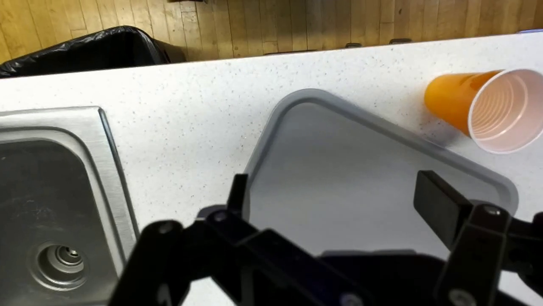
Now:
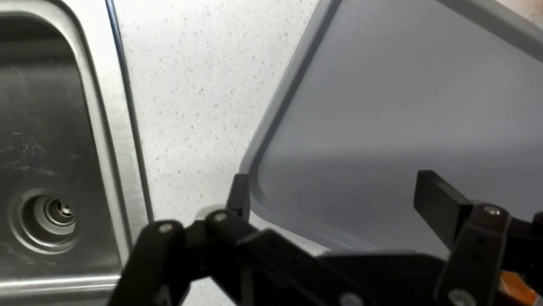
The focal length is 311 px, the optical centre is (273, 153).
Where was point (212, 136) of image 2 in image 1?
[189, 208]
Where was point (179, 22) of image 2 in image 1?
[157, 131]
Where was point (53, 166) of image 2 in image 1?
[62, 224]
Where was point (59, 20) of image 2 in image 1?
[64, 135]
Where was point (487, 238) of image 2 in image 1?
on the gripper
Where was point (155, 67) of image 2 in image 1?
[141, 163]
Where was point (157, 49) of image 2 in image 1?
[142, 151]
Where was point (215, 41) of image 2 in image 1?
[186, 143]
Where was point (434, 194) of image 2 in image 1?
on the gripper
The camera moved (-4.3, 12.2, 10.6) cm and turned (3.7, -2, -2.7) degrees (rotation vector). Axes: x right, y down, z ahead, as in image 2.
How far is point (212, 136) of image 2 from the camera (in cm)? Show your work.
In image 1: (189, 208)
Lens distortion: small
Without the rotation = (189, 208) rotated by (-3.7, 2, 2.7) degrees = (197, 225)
Parallax in y = 225 - 136 = 89 px
Pixels from centre = 225 - 153 = 72 px
Depth = (focal length × move down - pixels from centre × move ahead) / parallax = (311 × 12.2 - 72 × 10.6) / 89 = (3794.2 - 763.2) / 89 = 3031 / 89 = 34.1 cm
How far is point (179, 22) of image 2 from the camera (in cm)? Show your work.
In image 1: (157, 131)
Lens distortion: small
Without the rotation = (157, 131) rotated by (-3.7, 2, 2.7) degrees = (170, 146)
Parallax in y = 146 - 22 = 124 px
Pixels from centre = 146 - 153 = -7 px
Depth = (focal length × move down - pixels from centre × move ahead) / parallax = (311 × 12.2 - (-7) × 10.6) / 124 = (3794.2 - (-74.2)) / 124 = 3868.4 / 124 = 31.2 cm
